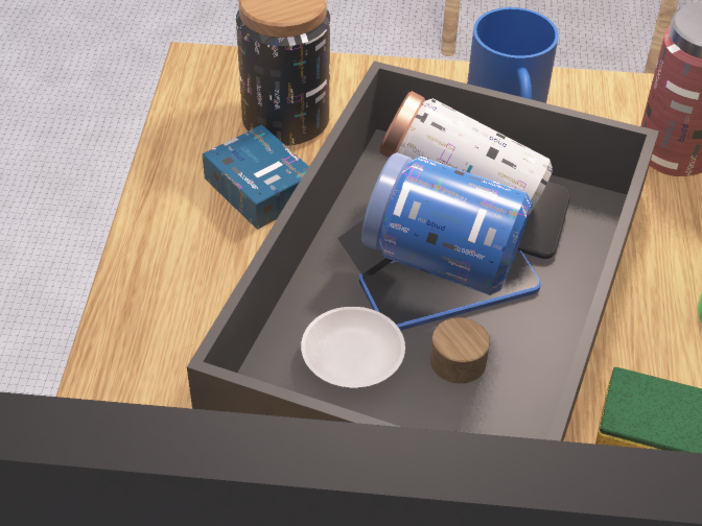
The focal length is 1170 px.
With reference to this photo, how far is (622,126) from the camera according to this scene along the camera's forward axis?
1008mm

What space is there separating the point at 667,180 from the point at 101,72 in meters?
1.38

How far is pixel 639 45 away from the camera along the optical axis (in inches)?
89.66

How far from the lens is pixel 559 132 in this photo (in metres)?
1.03

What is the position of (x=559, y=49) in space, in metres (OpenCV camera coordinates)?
(0.402, -0.412, 2.264)

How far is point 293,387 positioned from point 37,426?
0.61 metres

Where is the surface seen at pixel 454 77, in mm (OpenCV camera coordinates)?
(104, -185, 1171)

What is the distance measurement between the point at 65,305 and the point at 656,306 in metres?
1.08

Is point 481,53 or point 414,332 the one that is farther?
point 481,53

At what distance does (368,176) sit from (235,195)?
0.13 meters

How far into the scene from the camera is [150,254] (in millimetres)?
999

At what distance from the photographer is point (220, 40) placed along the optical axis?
226.7 centimetres

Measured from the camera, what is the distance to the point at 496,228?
847 mm

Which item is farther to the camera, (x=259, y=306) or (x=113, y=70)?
(x=113, y=70)

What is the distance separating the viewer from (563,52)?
2257mm

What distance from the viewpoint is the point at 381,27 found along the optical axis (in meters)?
2.30

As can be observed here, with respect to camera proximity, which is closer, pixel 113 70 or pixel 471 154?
pixel 471 154
